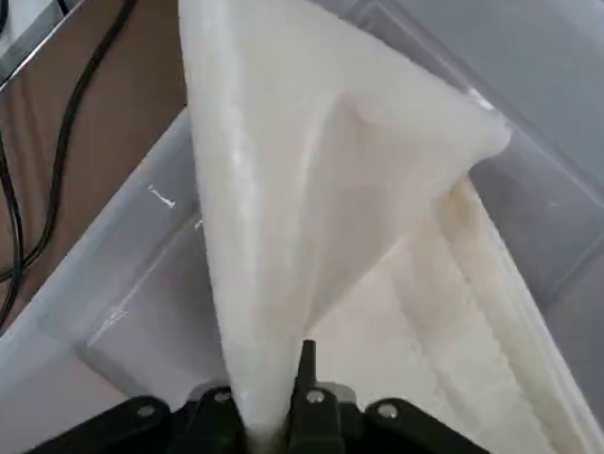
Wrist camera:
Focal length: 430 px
depth of the cream-colored tablecloth at pixel (314, 194): 150 mm
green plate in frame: false
